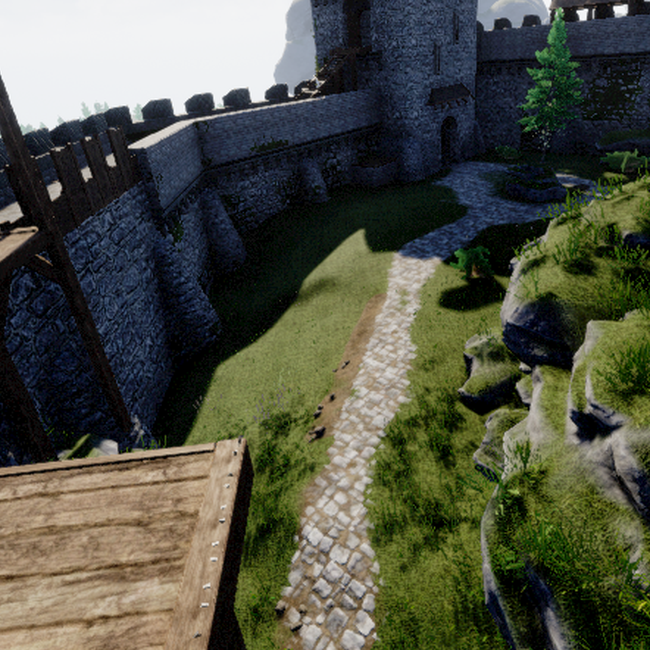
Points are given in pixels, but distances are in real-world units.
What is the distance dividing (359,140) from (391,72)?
18.1ft

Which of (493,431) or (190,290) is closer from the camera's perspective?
(493,431)

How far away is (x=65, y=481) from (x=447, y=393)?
10.8m

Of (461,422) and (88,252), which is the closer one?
(461,422)

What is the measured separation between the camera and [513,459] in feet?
24.3

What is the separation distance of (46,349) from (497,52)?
144 feet

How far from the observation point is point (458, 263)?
21364mm

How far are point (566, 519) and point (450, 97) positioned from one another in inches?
1450

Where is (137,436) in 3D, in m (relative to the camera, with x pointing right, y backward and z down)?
(-5.38, -14.54, 3.13)

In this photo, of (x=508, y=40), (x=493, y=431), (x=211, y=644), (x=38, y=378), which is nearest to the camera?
(x=211, y=644)

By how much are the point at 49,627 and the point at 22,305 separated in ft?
32.3

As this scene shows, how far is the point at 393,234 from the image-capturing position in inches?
1011

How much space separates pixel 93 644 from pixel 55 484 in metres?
1.87

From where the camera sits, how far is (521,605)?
643 centimetres

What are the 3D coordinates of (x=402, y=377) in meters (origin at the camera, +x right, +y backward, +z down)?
(2.47, -14.85, 1.58)

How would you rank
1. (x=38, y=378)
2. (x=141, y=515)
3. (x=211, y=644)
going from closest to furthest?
(x=211, y=644), (x=141, y=515), (x=38, y=378)

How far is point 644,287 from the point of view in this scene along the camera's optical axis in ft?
30.0

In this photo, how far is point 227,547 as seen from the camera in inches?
169

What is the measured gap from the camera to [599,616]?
569 cm

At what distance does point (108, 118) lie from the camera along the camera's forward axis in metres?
26.3

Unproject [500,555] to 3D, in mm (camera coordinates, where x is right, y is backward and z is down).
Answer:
(2389, -6518, 3064)

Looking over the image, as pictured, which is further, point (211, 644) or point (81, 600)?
point (81, 600)

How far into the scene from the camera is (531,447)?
804 centimetres
